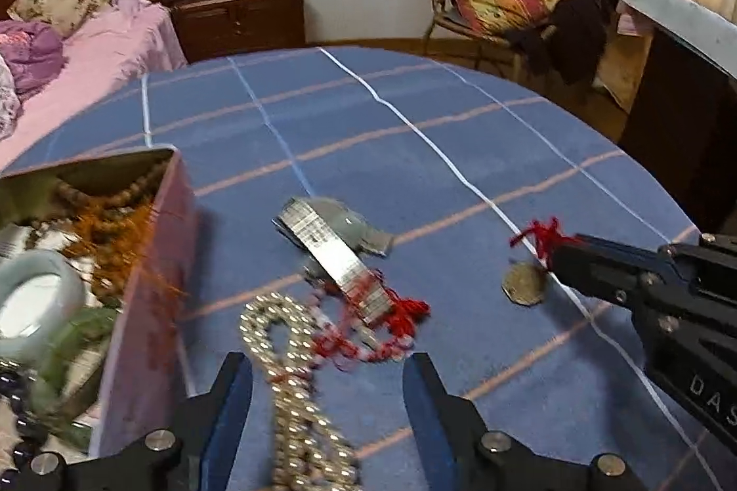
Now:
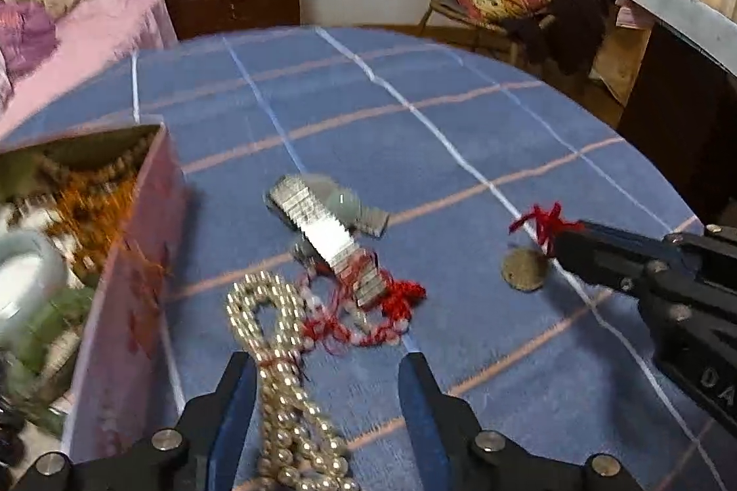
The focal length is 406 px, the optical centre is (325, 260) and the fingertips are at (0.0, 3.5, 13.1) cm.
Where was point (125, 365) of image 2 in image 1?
[145, 382]
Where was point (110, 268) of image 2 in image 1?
[130, 291]
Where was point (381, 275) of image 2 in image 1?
[387, 294]
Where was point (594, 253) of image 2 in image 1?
[592, 266]
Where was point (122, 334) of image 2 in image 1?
[142, 353]
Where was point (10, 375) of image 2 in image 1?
[32, 390]
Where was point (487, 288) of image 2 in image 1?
[489, 305]
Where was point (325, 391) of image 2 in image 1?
[335, 404]
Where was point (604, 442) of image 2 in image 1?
[603, 447]
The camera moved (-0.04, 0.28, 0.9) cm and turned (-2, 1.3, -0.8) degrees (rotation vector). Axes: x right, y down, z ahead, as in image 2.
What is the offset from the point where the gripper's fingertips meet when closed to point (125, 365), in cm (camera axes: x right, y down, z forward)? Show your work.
Match in image 1: (145, 382)
Lens distortion: too large to triangulate
Depth ~ 12.3 cm
Right of the camera ~ -6.8 cm
Down from the camera ~ 3.6 cm
From the fingertips = (right, down, depth) - fingertips = (-6.8, 3.6, 12.3) - (0.0, 3.5, 13.1) = (-6.8, 0.1, -0.8) cm
Between the fingers? no
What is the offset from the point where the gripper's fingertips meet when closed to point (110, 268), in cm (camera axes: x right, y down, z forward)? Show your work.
Match in image 1: (130, 291)
Lens distortion: too large to triangulate
Depth ~ 11.9 cm
Right of the camera ~ -7.0 cm
Down from the camera ~ 0.3 cm
From the fingertips = (right, down, depth) - fingertips = (-7.0, 0.3, 11.9) - (0.0, 3.5, 13.1) = (-7.0, -3.2, -1.2) cm
Between the fingers? no
